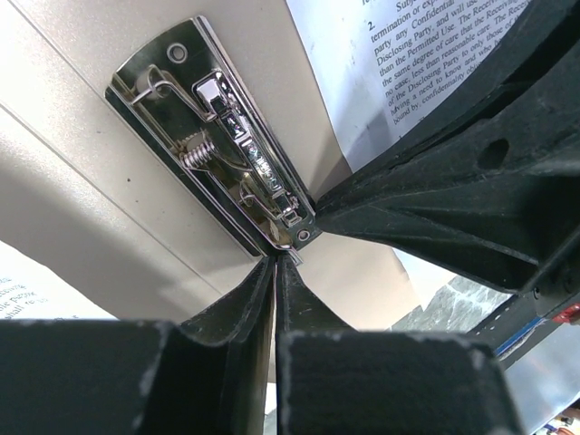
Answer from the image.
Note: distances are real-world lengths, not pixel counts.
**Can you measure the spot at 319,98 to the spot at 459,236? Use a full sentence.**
The vector from the spot at 319,98 to the spot at 459,236 has a length of 2.7 inches.

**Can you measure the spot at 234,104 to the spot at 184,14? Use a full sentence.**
The vector from the spot at 234,104 to the spot at 184,14 has a length of 1.1 inches.

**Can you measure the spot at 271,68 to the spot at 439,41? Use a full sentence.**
The vector from the spot at 271,68 to the spot at 439,41 has a length of 2.7 inches.

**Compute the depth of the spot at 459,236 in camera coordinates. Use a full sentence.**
From where the picture was taken, the spot at 459,236 is about 4.7 inches away.

